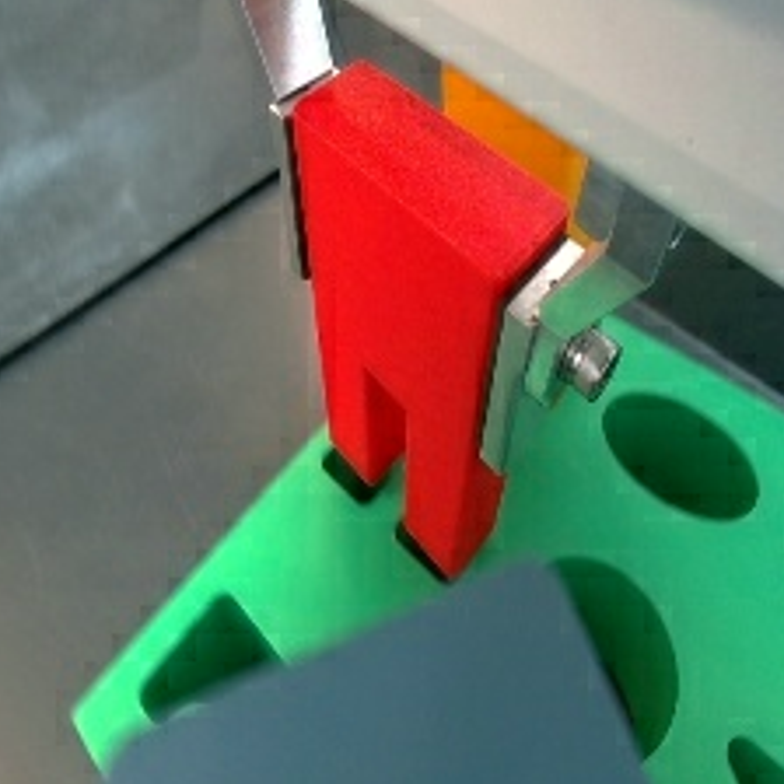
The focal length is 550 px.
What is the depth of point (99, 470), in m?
0.295
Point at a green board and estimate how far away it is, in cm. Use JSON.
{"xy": [691, 526], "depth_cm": 18.7}
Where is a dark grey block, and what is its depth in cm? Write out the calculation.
Location: (481, 736)
Edge pixels: (166, 726), (624, 726)
Apparent span = 624 - 166 = 458 px
Physical span ~ 5.6 cm
Distance from the camera = focal length * physical span / apparent span = 550 * 5.6 / 458 = 6.7 cm
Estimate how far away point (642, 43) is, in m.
0.064
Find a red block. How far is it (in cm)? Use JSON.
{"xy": [421, 236], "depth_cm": 11.2}
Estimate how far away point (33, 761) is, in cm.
22.3
